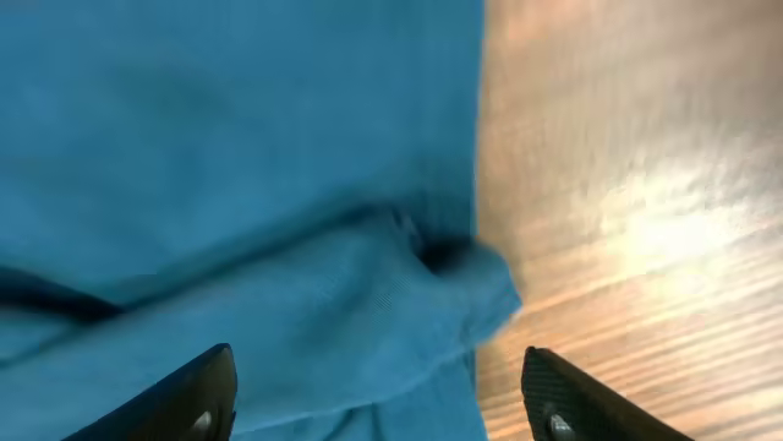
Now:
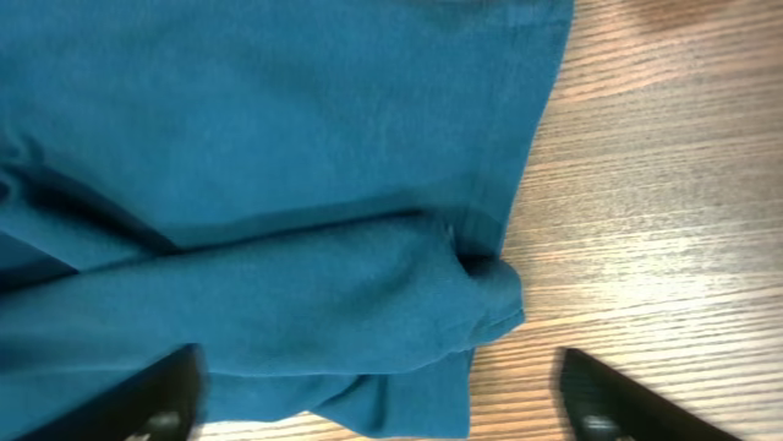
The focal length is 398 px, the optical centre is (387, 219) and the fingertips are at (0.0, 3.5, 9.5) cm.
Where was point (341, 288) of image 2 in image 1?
[299, 316]
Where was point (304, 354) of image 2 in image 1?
[279, 400]
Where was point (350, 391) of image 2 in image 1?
[342, 427]
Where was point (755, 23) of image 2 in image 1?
out of view
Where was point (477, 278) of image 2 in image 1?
[445, 274]
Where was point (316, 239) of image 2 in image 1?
[257, 267]
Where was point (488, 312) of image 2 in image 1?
[474, 308]
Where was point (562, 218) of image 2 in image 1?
[536, 178]
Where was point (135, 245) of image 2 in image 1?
[62, 318]
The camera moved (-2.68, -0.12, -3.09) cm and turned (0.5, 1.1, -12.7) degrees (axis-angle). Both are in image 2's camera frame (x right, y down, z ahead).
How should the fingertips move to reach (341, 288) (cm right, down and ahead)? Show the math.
Same point in image 1: (299, 316)
Lens distortion: small
Without the rotation = (299, 316) rotated by (-0.5, -1.1, 12.7) degrees = (271, 297)
Shift in x = 271 − 341 = -70 px
Pixels from centre = 271 − 387 = -116 px
Depth = (focal length × move right − pixels from centre × move ahead) / shift = (398 × (-2.68) − (-116) × (-3.09)) / (-70) = (-1066.64 − 358.44) / (-70) = -1425.08 / (-70) = 20.4 cm
Right of the camera = (x − centre x) × depth / focal length = (341 − 387) × 20.4 / 398 = -2.4 cm
Down from the camera = (y − centre y) × depth / focal length = (288 − 219) × 20.4 / 398 = 3.5 cm
Offset = (right, down, depth) − fingertips = (-2.4, 3.5, 20.4) − (0.0, 3.5, 9.5) = (-2.4, 0.0, 10.9) cm
Would closing now pinch that exact spot? no
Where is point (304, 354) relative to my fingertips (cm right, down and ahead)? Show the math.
Same point in image 1: (279, 400)
Lens distortion: small
Without the rotation = (279, 400) rotated by (-0.5, -1.1, 12.7) degrees = (232, 376)
Shift in x = 232 − 304 = -72 px
Pixels from centre = 232 − 387 = -155 px
Depth = (focal length × move right − pixels from centre × move ahead) / shift = (398 × (-2.68) − (-155) × (-3.09)) / (-72) = (-1066.64 − 478.95) / (-72) = -1545.59 / (-72) = 21.5 cm
Right of the camera = (x − centre x) × depth / focal length = (304 − 387) × 21.5 / 398 = -4.5 cm
Down from the camera = (y − centre y) × depth / focal length = (354 − 219) × 21.5 / 398 = 7.3 cm
Offset = (right, down, depth) − fingertips = (-4.5, 7.3, 21.5) − (0.0, 3.5, 9.5) = (-4.5, 3.8, 12.0) cm
Would closing now pinch that exact spot? no
